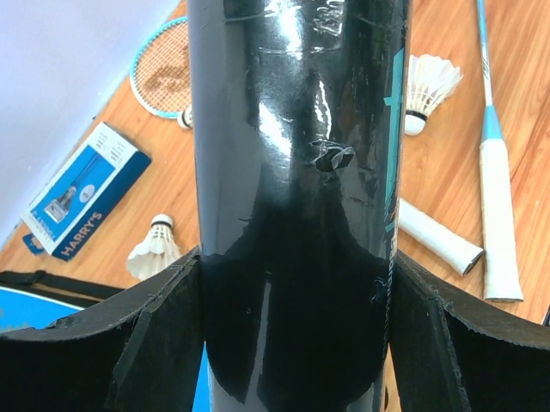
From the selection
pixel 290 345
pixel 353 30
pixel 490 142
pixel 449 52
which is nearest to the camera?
pixel 353 30

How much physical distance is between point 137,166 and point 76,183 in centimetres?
10.1

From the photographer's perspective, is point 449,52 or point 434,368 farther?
point 449,52

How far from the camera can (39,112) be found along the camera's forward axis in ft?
2.044

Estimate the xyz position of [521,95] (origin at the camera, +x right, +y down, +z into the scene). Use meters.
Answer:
(0.271, -0.122, 0.388)

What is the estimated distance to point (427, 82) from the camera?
390 millimetres

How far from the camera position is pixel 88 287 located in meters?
0.519

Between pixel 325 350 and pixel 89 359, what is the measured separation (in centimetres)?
6.2

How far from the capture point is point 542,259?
1.053 feet

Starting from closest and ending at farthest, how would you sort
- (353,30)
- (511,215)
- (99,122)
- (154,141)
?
(353,30), (511,215), (154,141), (99,122)

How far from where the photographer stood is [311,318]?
0.100m

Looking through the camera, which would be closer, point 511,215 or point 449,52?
point 511,215

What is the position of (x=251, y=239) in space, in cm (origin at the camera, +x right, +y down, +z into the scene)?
(-0.6, 0.9, 9.8)

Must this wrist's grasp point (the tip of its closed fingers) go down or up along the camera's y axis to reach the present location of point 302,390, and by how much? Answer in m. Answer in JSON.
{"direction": "down", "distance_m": 0.035}

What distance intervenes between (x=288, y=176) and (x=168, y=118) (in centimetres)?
54.6

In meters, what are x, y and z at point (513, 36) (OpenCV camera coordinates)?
(0.283, -0.202, 0.418)

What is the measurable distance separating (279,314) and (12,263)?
64.8 cm

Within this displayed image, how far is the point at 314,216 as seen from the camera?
9.2cm

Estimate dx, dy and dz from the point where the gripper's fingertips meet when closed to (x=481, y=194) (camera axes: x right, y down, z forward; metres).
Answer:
(0.195, -0.031, 0.203)

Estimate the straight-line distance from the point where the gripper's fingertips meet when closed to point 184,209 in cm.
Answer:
38.4

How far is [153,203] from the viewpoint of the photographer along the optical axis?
535 millimetres

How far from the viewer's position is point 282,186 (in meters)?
0.091

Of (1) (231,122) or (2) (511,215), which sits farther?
(2) (511,215)

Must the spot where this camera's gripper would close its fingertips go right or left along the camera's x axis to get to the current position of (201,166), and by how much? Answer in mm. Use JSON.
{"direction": "left", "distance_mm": 30}

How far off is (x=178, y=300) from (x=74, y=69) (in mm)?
661

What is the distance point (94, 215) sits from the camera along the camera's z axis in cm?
54.6

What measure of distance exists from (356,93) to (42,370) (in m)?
0.078
